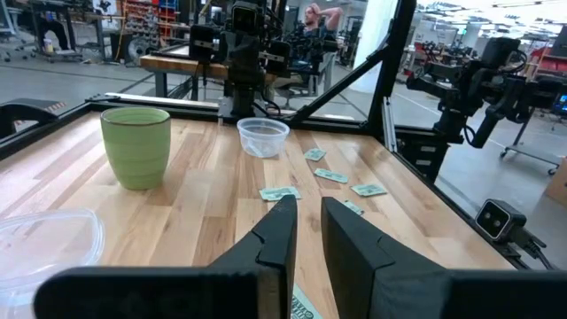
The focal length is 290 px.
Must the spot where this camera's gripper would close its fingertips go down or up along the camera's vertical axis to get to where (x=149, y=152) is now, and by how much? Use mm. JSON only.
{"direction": "up", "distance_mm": 32}

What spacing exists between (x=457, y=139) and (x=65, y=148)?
94.5 centimetres

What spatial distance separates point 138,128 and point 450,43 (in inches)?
194.38

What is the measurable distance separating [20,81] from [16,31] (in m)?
1.383

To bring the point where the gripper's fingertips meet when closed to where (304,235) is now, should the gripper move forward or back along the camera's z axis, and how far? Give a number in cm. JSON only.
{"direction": "forward", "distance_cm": 28.8}

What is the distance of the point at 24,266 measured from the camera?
0.291 m

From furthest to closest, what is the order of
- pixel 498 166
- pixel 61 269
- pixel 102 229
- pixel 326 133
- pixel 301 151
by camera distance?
pixel 498 166
pixel 326 133
pixel 301 151
pixel 102 229
pixel 61 269

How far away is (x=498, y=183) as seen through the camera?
264.5cm

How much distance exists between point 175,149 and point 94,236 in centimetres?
27.6

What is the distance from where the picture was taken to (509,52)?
2.171ft

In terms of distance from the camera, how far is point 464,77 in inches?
28.45

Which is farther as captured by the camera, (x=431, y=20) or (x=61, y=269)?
(x=431, y=20)

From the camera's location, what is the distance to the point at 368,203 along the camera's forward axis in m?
0.495

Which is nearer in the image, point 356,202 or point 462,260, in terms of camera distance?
point 462,260

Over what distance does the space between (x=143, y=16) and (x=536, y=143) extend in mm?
5450

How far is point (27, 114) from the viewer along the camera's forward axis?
22.73 inches

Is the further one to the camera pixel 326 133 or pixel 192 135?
pixel 326 133

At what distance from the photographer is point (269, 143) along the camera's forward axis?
0.595 metres

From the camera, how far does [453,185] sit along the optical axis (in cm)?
248.9

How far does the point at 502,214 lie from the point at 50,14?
5.745m

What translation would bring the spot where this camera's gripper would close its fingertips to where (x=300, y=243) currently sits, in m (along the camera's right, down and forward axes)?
(0.010, 0.089, 0.273)

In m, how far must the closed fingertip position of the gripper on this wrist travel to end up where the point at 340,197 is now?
0.404

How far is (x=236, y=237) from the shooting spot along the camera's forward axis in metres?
0.376

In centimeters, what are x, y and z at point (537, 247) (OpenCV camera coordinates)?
(36.5, 12.4, 41.1)

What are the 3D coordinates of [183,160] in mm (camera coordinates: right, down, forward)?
(-196, -2, 551)

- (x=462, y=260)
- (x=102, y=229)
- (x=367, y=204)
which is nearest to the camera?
(x=102, y=229)

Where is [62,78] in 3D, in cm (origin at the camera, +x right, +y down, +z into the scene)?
(-294.3, -110.1, 374.0)
